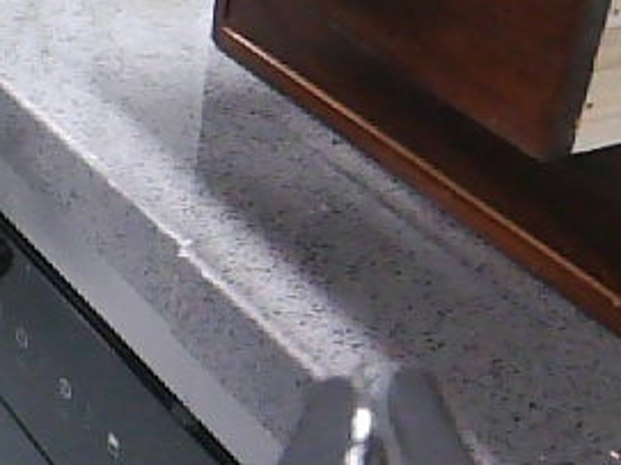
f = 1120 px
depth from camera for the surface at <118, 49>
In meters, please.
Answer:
Roughly 0.594 m.
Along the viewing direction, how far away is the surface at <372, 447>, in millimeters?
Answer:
97 mm.
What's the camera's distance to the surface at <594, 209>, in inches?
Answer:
Somewhere near 16.5 in.
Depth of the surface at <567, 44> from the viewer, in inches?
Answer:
10.6 in, roughly.
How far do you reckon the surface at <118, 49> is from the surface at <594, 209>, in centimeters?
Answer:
Straight line: 28.6 cm.
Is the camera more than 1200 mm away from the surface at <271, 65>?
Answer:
no
